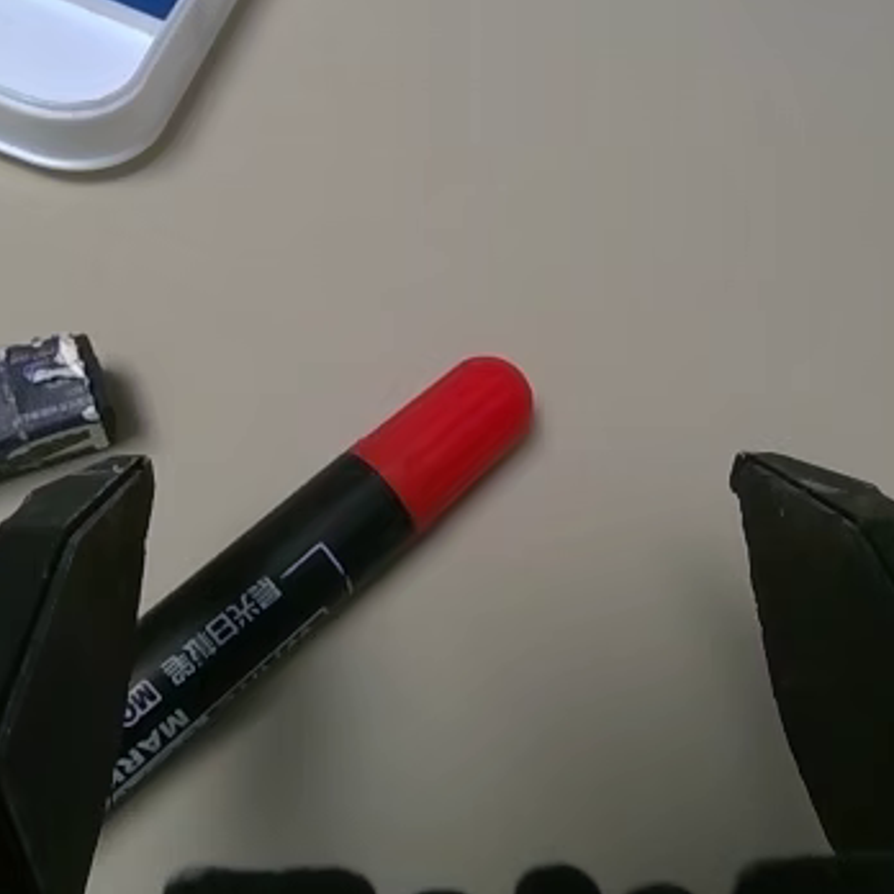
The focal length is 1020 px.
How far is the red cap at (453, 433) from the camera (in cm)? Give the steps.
True size ≈ 1.7 cm
Edges: (422, 394), (485, 472)
Apparent size = √((485 − 422)² + (472 − 394)²) = 100 px
Depth = focal length × true size ÷ apparent size = 1020 × 1.7 ÷ 100 = 17.3 cm
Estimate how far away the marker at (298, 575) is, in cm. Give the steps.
True size ≈ 1.8 cm
Edges: (254, 525), (333, 613)
Apparent size = √((333 − 254)² + (613 − 525)²) = 118 px
Depth = focal length × true size ÷ apparent size = 1020 × 1.8 ÷ 118 = 15.6 cm
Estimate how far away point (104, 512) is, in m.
0.105
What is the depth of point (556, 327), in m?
0.181
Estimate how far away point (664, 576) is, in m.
0.166
